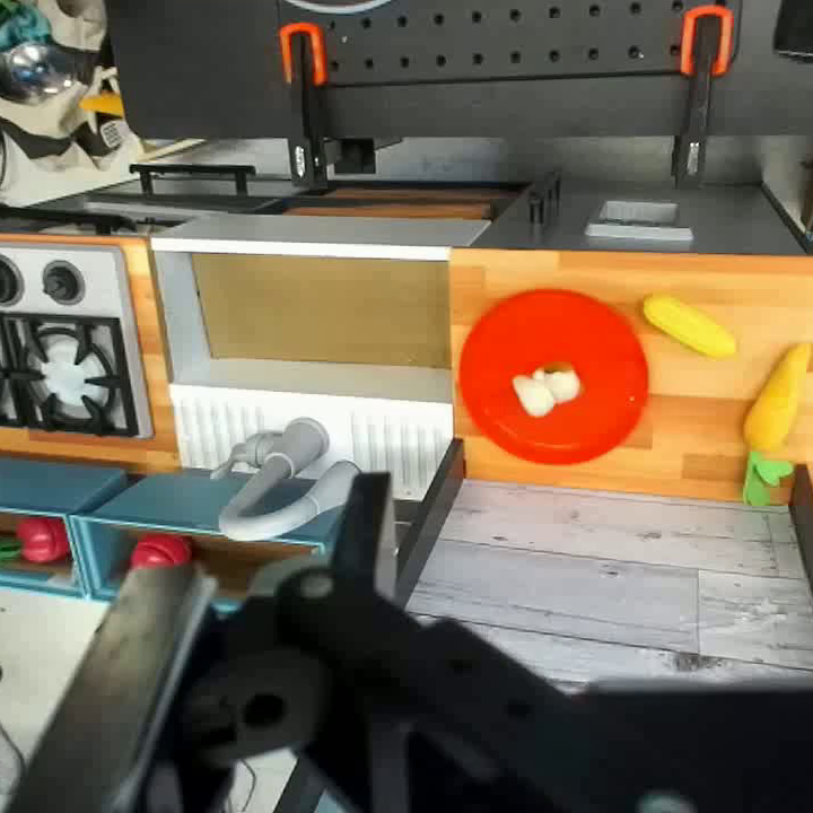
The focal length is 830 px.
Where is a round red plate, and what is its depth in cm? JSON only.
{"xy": [594, 338], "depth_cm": 76.0}
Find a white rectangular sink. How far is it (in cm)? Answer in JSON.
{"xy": [324, 234], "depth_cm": 86.7}
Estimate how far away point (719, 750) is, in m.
0.087
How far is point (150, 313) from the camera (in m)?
0.882
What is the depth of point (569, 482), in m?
0.840
